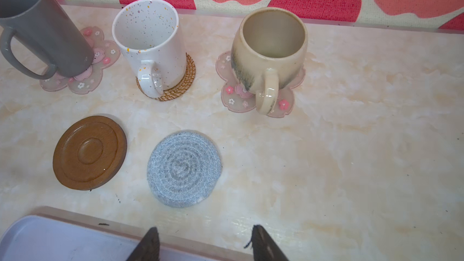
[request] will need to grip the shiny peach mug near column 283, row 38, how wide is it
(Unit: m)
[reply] 0.095 m
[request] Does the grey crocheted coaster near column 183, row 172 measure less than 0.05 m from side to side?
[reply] no
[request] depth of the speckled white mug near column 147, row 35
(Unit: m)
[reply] 0.297 m
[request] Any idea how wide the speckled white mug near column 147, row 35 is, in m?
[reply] 0.078 m
